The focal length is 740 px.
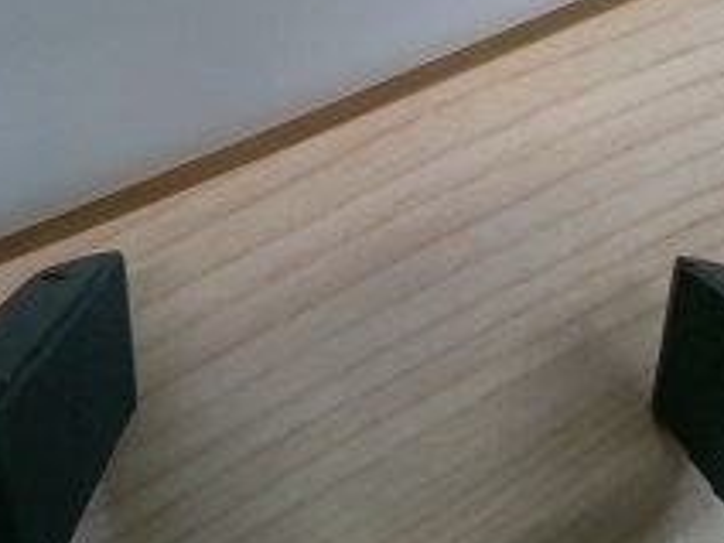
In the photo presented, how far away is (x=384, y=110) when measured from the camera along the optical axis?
5.14 inches

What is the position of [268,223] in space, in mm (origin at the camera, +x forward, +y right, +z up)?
(119, -15, 8)

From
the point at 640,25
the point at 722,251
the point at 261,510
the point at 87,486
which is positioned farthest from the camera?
the point at 640,25

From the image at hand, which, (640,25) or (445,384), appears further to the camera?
(640,25)

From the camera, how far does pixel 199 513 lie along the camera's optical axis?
9.8cm

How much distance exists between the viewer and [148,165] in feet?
0.349

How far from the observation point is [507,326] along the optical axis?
113 mm

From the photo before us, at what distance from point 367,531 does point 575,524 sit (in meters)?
0.028

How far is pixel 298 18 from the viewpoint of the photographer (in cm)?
9.9

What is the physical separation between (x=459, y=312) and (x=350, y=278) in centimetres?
1.7

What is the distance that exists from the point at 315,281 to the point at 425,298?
17 mm

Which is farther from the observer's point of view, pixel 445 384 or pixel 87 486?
pixel 445 384

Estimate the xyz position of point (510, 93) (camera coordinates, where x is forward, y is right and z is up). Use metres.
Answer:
(0.134, 0.026, 0.032)

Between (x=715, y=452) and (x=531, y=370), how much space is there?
0.030 metres

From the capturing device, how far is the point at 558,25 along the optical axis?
142 millimetres

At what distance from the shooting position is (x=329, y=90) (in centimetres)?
11.4

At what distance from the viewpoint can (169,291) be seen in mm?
112

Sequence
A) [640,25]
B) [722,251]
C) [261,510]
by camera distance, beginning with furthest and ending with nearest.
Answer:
[640,25]
[722,251]
[261,510]

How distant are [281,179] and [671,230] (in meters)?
0.064

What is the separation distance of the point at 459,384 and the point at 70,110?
0.212ft

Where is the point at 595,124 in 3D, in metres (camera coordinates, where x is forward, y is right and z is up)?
(0.131, 0.041, 0.026)

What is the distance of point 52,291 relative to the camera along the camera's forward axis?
0.080 metres
